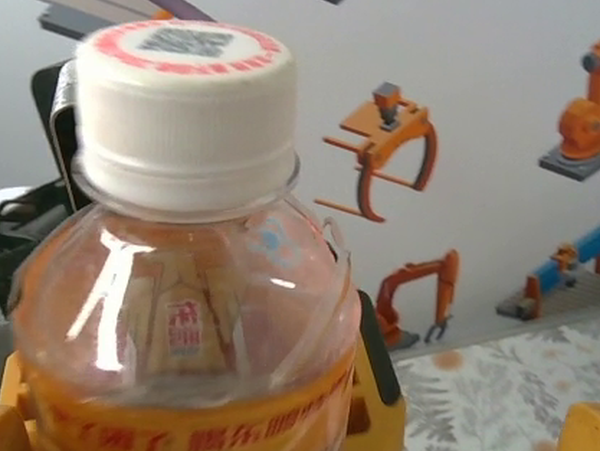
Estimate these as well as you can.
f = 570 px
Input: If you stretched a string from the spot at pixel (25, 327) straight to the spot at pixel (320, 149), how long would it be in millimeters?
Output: 645
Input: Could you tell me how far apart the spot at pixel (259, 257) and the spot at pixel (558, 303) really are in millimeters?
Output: 899
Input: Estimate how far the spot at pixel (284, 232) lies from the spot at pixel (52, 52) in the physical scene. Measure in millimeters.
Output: 628
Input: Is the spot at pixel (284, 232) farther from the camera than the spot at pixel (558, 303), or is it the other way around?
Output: spot at pixel (558, 303)
